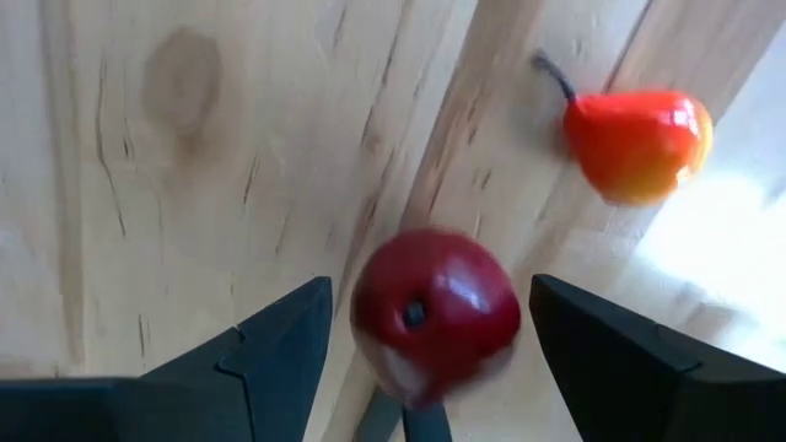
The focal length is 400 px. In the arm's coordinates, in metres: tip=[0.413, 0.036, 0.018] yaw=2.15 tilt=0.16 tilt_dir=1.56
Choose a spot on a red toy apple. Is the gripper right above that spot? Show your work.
Red toy apple: pixel (432, 312)
Where the gripper would land: (438, 287)
Error right in the image: about -0.005 m
Error up in the image: about 0.005 m, ignoring height (the point only appears below the landing spot because of the viewpoint)
Image right, in the arm's axes = (cos(yaw), sin(yaw)) = (cos(2.15), sin(2.15)) = (-0.547, 0.837)
Image up, in the arm's axes = (-sin(yaw), cos(yaw)) = (-0.837, -0.547)
Move = error right * image right + error up * image up = -0.005 * (-0.547, 0.837) + 0.005 * (-0.837, -0.547) = (-0.001, -0.007) m
Goal = tip + move = (0.413, 0.036) + (-0.001, -0.007) = (0.412, 0.029) m
Length of the move = sqrt((-0.001)^2 + (-0.007)^2) = 0.007 m
Lined up (within 0.02 m)? 0.007 < 0.02, so yes
